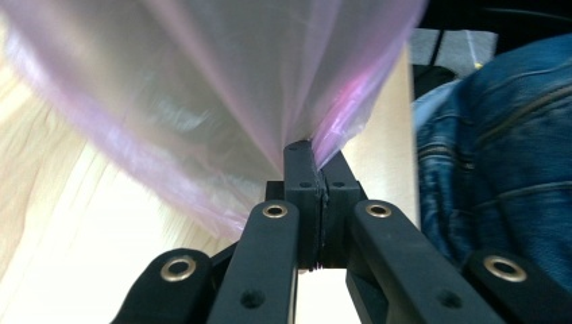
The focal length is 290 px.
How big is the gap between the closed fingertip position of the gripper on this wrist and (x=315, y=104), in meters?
0.038

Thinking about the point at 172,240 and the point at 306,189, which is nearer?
the point at 306,189

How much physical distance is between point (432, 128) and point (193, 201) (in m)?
0.230

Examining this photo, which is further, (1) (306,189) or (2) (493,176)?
(2) (493,176)

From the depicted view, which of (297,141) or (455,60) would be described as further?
(455,60)

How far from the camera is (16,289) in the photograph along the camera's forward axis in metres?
0.157

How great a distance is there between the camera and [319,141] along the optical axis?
120mm

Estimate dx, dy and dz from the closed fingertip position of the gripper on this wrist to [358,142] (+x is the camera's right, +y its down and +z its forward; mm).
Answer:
(46, -21, 114)

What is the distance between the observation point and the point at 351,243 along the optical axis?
80 millimetres

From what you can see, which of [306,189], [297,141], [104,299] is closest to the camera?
[306,189]

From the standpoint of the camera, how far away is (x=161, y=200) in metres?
0.190

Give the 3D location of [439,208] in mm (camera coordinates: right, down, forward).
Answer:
(127, 39, 239)

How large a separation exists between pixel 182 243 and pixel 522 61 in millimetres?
295

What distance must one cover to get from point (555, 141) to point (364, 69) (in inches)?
5.06

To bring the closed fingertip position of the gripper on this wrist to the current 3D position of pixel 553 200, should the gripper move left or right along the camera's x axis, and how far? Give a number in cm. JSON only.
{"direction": "right", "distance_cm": 14.1}

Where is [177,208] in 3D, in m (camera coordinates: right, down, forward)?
(-0.069, 0.030, 0.187)

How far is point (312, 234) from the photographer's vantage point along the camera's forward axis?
8.6 cm

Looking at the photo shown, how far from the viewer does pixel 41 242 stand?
0.560ft

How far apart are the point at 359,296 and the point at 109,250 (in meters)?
0.157

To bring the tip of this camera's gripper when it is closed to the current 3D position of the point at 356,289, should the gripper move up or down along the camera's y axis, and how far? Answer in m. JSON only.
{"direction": "down", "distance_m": 0.026}

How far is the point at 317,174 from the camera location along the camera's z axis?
0.094 m

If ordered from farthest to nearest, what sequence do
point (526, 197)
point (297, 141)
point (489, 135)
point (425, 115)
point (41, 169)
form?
point (425, 115) > point (489, 135) > point (41, 169) > point (526, 197) > point (297, 141)

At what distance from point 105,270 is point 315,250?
13.9cm

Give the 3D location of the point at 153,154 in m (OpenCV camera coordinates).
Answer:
(-0.090, -0.005, 0.199)

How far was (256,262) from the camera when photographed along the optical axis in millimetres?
58

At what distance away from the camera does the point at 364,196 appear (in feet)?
0.295

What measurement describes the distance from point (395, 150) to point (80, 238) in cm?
22.0
